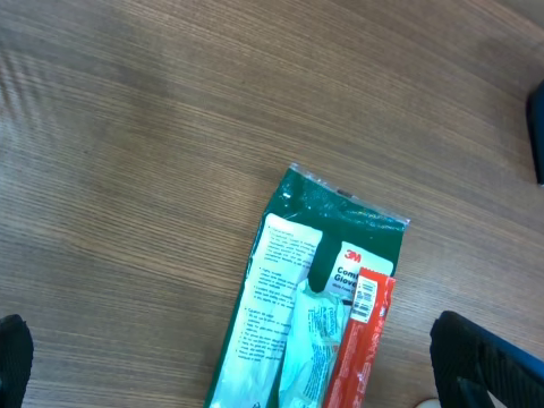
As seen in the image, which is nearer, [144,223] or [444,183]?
[144,223]

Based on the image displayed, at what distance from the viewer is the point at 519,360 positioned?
7.1 centimetres

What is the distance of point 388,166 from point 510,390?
1.010ft

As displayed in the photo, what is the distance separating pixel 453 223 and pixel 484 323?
108 millimetres

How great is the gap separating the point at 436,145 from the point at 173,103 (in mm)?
262

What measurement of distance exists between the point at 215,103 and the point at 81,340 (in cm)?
21.1

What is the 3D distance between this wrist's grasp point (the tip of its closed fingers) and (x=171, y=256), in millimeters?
202

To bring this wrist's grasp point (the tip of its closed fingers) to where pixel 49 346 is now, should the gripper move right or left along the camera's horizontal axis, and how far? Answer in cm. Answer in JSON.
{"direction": "left", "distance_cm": 4.8}

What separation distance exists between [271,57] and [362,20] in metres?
0.105

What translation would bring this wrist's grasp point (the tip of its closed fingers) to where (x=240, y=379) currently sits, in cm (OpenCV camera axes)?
(-1.5, 10.0, 18.4)

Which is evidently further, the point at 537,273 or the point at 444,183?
the point at 537,273

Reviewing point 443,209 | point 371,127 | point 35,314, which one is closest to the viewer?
point 35,314

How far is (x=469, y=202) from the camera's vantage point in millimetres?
394

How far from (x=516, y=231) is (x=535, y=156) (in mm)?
89

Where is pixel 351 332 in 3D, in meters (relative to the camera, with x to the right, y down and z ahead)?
(0.065, 0.107, 0.310)

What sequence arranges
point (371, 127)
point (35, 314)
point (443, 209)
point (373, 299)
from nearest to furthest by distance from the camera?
1. point (35, 314)
2. point (373, 299)
3. point (371, 127)
4. point (443, 209)

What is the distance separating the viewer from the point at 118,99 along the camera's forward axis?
0.908ft

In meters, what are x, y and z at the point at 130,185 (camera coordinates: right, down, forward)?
(-0.109, -0.014, 0.276)

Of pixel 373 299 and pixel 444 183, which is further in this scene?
pixel 444 183

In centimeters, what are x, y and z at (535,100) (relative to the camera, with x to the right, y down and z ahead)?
(28.3, -11.2, 41.9)

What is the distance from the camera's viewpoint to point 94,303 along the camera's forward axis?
0.262 metres

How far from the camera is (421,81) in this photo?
38.2 centimetres

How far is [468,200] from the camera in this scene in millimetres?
394

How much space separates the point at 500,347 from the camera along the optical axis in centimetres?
7.6

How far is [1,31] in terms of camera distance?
25.0 centimetres

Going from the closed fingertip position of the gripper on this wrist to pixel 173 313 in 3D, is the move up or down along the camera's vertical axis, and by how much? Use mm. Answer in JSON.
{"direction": "down", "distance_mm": 51}

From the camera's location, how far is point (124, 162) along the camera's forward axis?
0.275m
